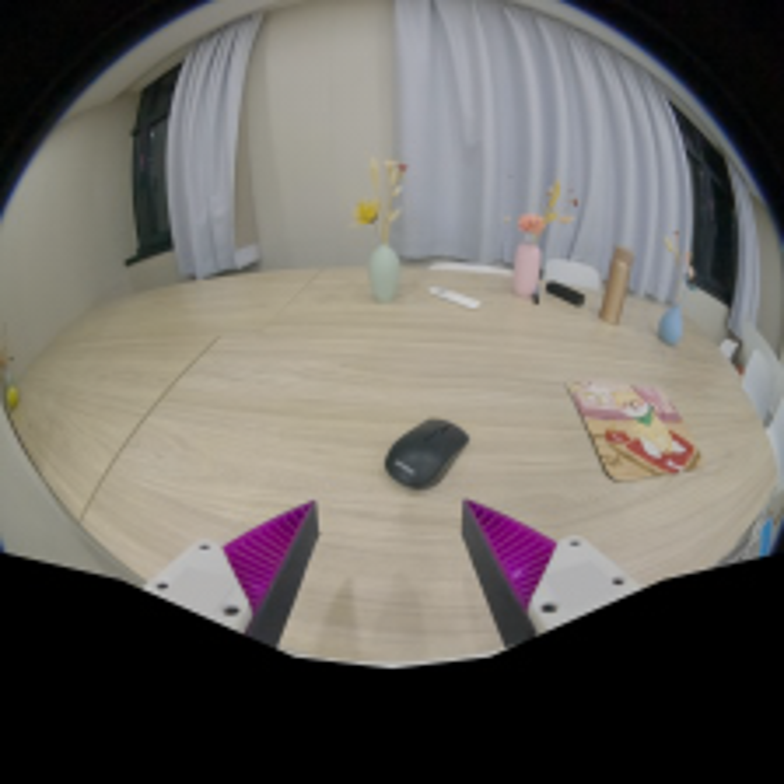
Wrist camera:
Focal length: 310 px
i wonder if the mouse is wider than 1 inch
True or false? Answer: True
